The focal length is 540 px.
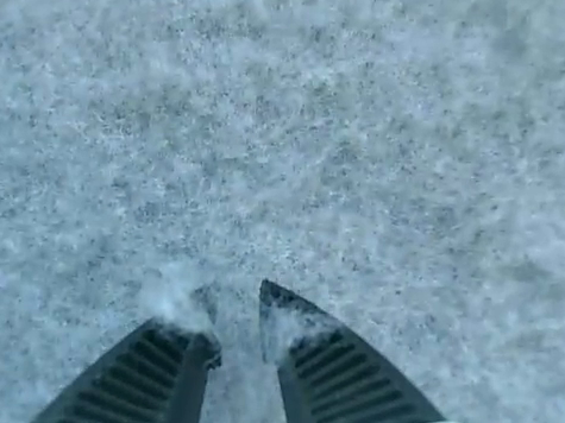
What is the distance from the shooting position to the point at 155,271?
5.30 inches

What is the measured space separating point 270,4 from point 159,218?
0.06 metres

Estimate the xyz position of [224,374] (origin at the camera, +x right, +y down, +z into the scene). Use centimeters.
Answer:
(-1.4, 4.0, 13.2)

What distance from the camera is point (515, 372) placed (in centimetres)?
13.0

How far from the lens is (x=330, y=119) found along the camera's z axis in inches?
5.36

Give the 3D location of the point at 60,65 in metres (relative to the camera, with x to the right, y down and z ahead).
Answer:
(-0.059, -0.039, 0.140)

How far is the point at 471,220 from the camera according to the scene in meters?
0.13

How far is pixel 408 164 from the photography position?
0.13 m

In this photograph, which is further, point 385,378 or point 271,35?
point 271,35

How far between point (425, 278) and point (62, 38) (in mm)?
112

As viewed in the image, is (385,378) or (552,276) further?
(552,276)

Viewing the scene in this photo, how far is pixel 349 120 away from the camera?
136 millimetres

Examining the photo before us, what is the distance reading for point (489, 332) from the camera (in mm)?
131

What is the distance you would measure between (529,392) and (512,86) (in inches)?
2.89

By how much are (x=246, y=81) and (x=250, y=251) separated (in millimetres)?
44

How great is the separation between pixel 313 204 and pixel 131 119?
52 millimetres

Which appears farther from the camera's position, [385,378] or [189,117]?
[189,117]

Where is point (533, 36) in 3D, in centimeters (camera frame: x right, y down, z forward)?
(6.1, -4.3, 13.6)

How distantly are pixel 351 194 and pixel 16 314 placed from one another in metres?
0.09

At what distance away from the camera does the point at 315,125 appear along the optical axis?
0.447 ft

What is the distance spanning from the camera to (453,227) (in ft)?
0.44
